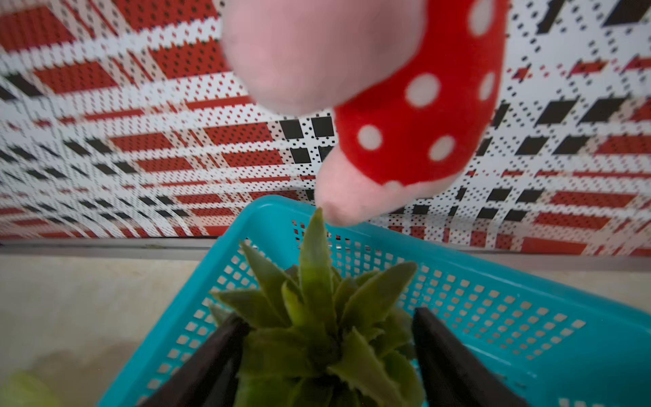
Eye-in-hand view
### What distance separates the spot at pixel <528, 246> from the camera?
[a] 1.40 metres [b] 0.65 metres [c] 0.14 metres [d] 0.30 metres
[d] 0.30 metres

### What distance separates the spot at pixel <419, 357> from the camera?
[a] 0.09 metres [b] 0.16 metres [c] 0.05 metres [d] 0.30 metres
[a] 0.09 metres

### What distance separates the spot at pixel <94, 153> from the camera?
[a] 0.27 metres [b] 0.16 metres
[a] 0.27 metres

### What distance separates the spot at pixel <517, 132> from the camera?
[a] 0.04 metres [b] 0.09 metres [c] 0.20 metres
[c] 0.20 metres

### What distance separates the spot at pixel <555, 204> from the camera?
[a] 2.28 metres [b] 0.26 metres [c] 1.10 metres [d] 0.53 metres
[b] 0.26 metres

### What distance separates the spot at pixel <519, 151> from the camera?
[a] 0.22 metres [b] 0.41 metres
[a] 0.22 metres

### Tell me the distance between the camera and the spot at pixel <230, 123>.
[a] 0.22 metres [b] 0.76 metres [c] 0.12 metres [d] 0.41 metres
[a] 0.22 metres

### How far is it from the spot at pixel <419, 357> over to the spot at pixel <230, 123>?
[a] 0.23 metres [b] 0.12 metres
[a] 0.23 metres

